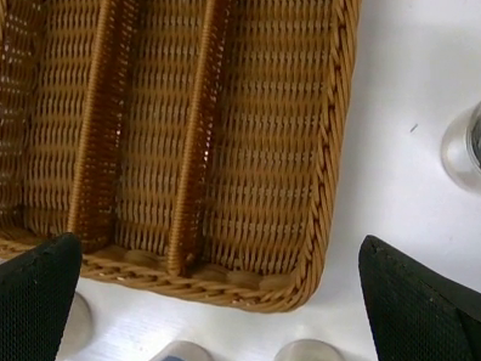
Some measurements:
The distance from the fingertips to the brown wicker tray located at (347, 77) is 8 in.
